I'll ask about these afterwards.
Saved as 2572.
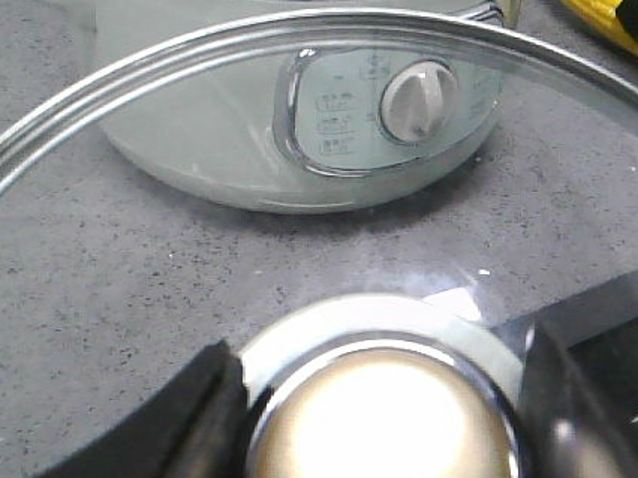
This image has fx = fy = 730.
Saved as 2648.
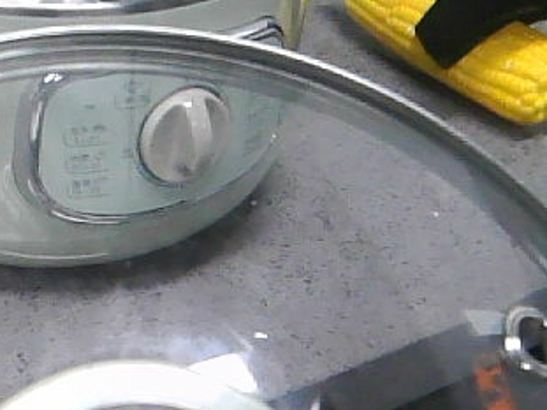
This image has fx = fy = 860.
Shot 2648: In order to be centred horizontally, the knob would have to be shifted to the right.
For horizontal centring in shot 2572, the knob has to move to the left.
